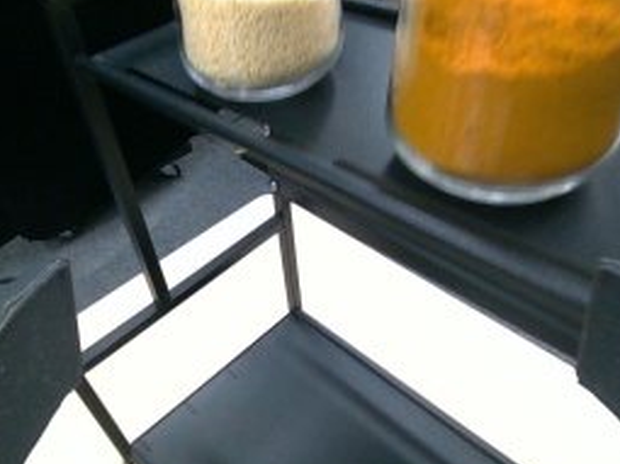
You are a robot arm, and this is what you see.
> how far away is the point at (451, 457) from the camera in this shot
38 centimeters
> how far away is the point at (378, 360) from the camera in this shot
46 centimeters
> how far away is the point at (570, 428) from the camera in this shot
40 centimeters
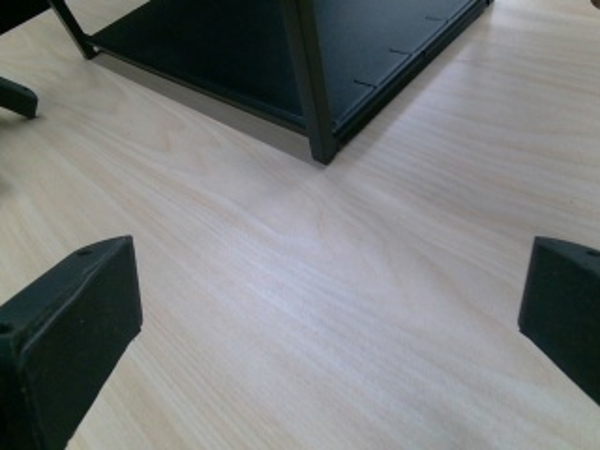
> how far away is the point at (595, 143) from the camera in this shot
20 centimeters
> how far away is the point at (424, 293) from the camera in this shot
16 centimeters
> how far away is the point at (282, 145) from the camera in this shot
24 centimeters
